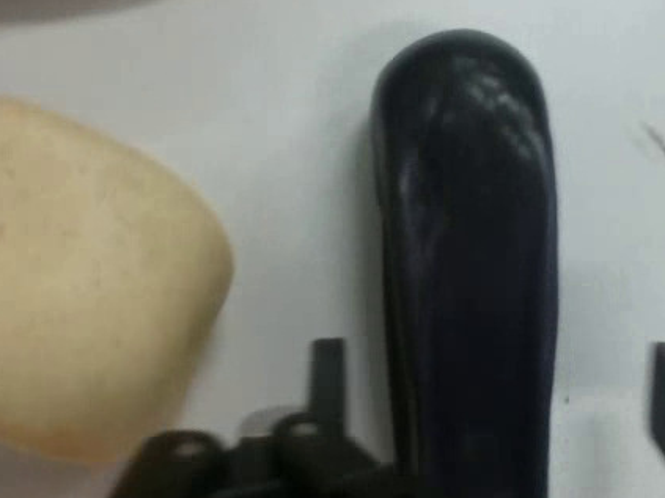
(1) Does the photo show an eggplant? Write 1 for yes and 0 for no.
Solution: 1
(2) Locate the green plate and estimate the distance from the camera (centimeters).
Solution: I can't see the green plate here.
